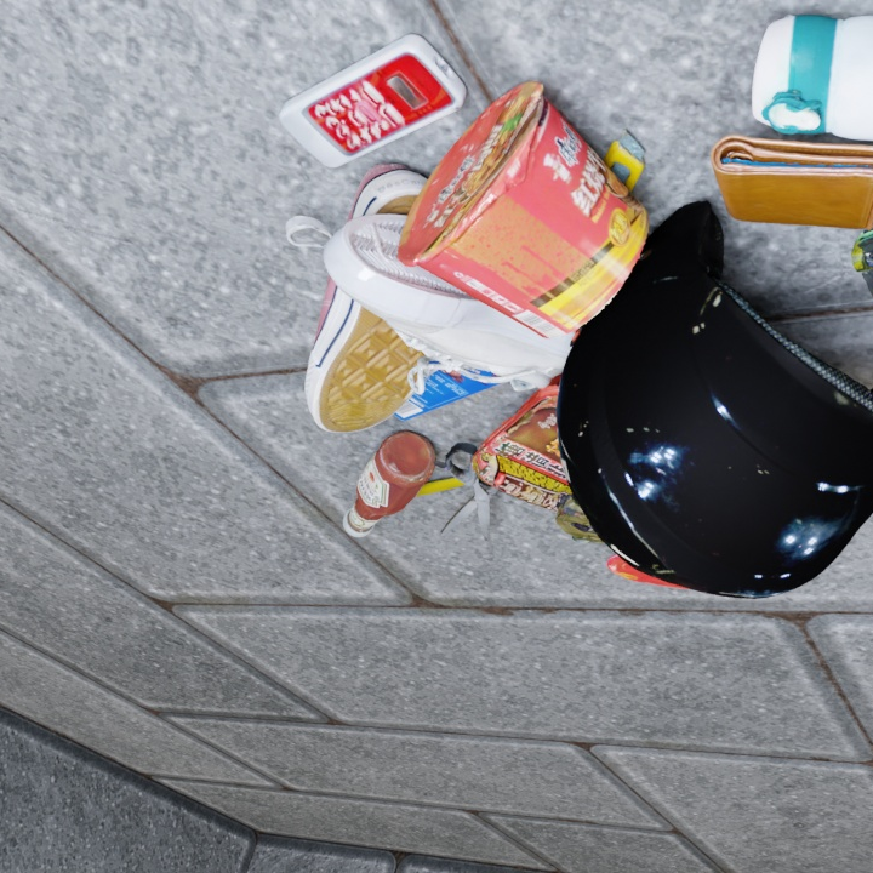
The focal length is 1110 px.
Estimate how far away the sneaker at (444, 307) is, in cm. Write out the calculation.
Edge pixels: (333, 234), (546, 382)
Physical size across the view: about 18.4 cm
Size in the image = sqrt((546 - 333)^2 + (382 - 234)^2) = 259 px
Distance from the camera = focal length * physical size / size in the image = 1110 * 18.4 / 259 = 78.9 cm
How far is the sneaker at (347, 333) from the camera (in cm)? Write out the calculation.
Edge pixels: (411, 168), (347, 432)
Physical size across the view: about 20.8 cm
Size in the image = sqrt((411 - 347)^2 + (432 - 168)^2) = 272 px
Distance from the camera = focal length * physical size / size in the image = 1110 * 20.8 / 272 = 84.9 cm
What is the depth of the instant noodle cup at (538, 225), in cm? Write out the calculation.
Edge pixels: (541, 83), (404, 265)
Physical size across the view: about 14.4 cm
Size in the image = sqrt((541 - 404)^2 + (265 - 83)^2) = 228 px
Distance from the camera = focal length * physical size / size in the image = 1110 * 14.4 / 228 = 70.1 cm
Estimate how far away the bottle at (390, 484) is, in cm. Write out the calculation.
Edge pixels: (423, 435), (351, 536)
Physical size across the view: about 12.8 cm
Size in the image = sqrt((423 - 351)^2 + (536 - 435)^2) = 124 px
Distance from the camera = focal length * physical size / size in the image = 1110 * 12.8 / 124 = 114.6 cm
